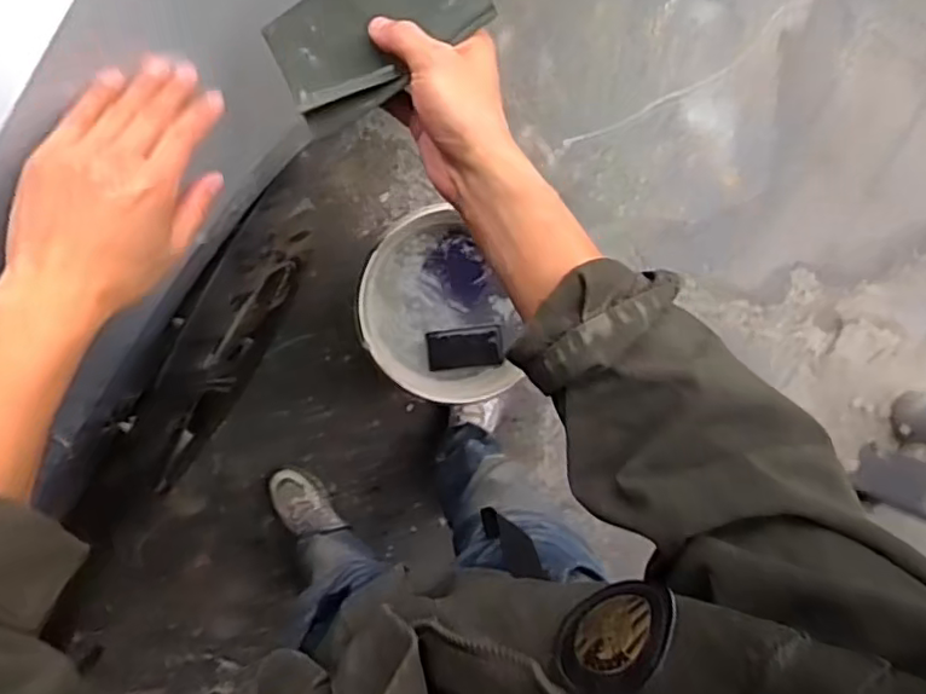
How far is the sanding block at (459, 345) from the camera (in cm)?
125.9
